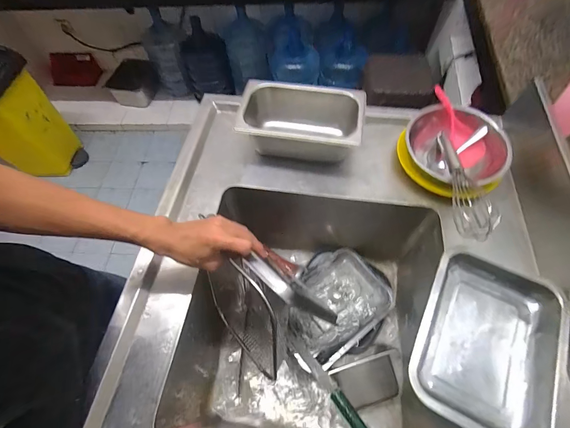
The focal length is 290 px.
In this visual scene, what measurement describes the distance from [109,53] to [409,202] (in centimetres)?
224.8

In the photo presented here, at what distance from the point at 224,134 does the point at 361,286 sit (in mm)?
531

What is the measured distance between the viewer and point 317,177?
650mm

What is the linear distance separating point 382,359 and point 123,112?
2.079 meters

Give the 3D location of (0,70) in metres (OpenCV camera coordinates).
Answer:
(-1.353, -0.682, 1.391)

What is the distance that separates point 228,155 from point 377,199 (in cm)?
35.9

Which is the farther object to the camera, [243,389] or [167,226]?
[243,389]

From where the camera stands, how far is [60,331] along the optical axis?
419 millimetres

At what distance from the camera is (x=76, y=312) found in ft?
1.510

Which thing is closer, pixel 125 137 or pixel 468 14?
pixel 468 14

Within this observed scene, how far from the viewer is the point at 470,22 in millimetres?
1084

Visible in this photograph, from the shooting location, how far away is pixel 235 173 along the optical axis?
2.210ft

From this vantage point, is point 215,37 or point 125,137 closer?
point 215,37

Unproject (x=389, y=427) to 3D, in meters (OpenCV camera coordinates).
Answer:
(0.237, 0.485, 0.664)

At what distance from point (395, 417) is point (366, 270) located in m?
0.340

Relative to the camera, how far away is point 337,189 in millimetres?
632

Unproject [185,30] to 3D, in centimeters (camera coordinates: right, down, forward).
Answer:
(-54.9, -101.3, 161.6)

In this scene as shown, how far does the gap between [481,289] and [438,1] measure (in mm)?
1392

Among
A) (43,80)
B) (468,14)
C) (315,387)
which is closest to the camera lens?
(315,387)

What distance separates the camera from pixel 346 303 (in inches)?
30.17

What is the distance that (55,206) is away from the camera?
358 mm

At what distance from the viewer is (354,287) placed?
783 mm

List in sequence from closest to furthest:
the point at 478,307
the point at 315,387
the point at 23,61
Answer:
the point at 478,307
the point at 315,387
the point at 23,61
